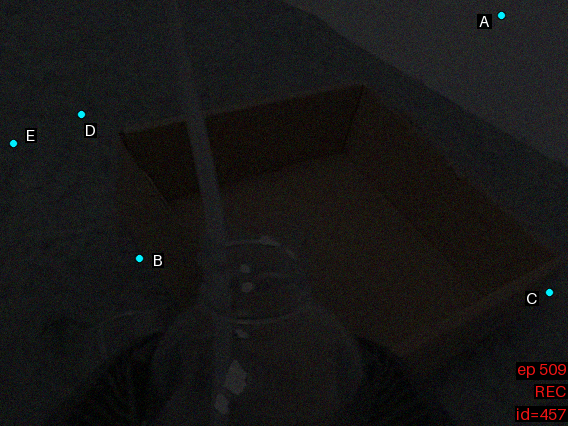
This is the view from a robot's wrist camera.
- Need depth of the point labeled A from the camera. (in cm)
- 40.3cm
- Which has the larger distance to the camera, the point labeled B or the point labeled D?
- The point labeled D
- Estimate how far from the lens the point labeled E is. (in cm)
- 30.3cm
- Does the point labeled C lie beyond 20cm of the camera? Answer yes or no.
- Yes
